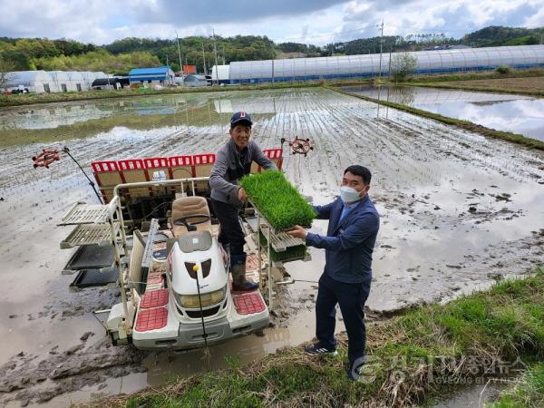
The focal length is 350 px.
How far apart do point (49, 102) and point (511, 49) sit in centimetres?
6662

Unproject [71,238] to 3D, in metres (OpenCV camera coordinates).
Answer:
(-1.99, 0.35, 3.51)

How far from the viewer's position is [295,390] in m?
2.95

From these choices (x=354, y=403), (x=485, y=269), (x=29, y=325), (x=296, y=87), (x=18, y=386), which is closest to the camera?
(x=354, y=403)

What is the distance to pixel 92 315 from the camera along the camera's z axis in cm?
446

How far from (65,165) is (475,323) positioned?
1255 cm

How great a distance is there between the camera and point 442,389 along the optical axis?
120 inches

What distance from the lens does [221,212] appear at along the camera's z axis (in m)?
3.73

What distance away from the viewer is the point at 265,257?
495 centimetres

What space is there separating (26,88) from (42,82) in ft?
11.5

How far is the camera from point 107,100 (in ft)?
128

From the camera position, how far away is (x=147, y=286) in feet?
14.1

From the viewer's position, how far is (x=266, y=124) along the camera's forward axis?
18.4 m

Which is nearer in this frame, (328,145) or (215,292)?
(215,292)

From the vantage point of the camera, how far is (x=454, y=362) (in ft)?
10.4

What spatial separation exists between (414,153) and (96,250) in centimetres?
1066

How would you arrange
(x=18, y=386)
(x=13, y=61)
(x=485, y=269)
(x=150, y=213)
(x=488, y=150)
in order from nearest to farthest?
1. (x=18, y=386)
2. (x=485, y=269)
3. (x=150, y=213)
4. (x=488, y=150)
5. (x=13, y=61)

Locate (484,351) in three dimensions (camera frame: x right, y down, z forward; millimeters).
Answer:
(1951, 1352, 3250)

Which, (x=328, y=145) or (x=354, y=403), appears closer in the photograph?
(x=354, y=403)

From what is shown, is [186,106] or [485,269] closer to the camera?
[485,269]

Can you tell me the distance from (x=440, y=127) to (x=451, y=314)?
48.7 feet

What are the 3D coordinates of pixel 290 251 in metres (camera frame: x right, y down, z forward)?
(0.19, 0.48, 3.56)

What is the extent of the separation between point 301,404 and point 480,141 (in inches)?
534
